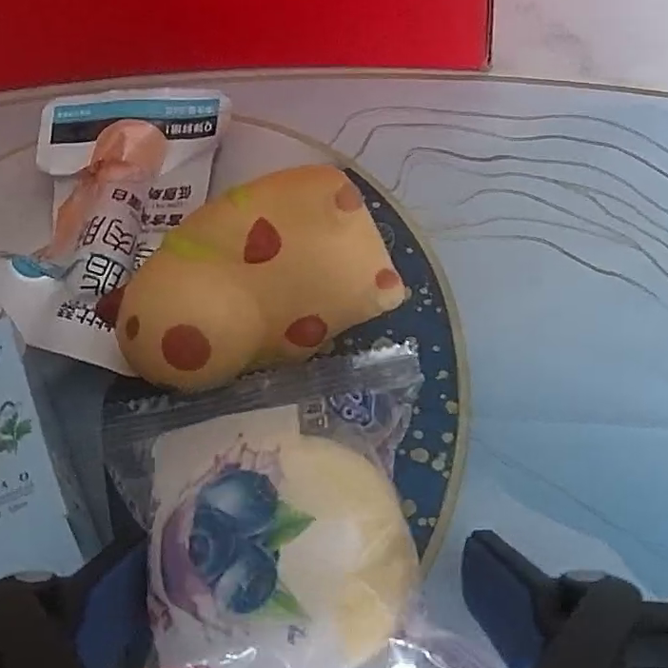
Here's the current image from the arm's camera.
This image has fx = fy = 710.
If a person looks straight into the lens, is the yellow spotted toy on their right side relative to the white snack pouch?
No.
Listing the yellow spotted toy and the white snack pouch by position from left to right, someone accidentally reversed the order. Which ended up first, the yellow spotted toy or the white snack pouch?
The yellow spotted toy.
